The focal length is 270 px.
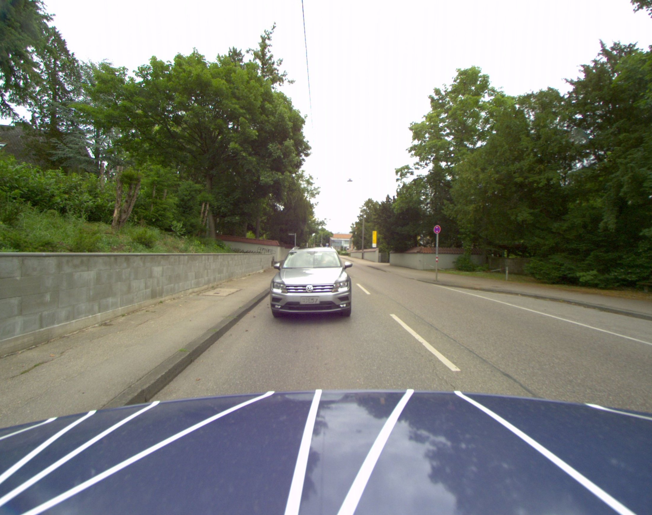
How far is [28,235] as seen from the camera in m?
5.38

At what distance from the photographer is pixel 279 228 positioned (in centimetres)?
2562

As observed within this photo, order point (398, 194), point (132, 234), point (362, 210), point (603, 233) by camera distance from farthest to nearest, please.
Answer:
point (362, 210) → point (398, 194) → point (603, 233) → point (132, 234)

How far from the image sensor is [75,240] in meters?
5.70

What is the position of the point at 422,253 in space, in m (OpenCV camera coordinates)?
(8.22, -0.38, 23.47)

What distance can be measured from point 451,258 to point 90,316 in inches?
959

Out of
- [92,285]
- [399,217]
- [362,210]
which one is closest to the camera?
[92,285]

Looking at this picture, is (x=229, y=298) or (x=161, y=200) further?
(x=161, y=200)

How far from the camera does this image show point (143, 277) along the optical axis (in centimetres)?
588

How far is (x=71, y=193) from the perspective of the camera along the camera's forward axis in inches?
324

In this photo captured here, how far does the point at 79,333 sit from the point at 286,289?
3.49 m

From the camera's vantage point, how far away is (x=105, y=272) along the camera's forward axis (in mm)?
4830

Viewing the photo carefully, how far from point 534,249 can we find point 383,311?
11.8 m

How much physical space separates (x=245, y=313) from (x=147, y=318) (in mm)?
2114

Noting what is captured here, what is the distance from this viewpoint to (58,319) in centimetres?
396

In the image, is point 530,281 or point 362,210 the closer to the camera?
point 530,281

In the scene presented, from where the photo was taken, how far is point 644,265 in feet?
36.3

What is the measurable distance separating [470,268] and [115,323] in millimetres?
23086

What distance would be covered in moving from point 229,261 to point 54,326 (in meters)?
7.71

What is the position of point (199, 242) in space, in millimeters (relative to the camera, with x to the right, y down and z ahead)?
(-6805, -797, 14317)

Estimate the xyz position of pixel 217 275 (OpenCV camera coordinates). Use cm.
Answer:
(-417, 67, 1029)

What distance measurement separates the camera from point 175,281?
725cm

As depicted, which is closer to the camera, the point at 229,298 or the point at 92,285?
the point at 92,285
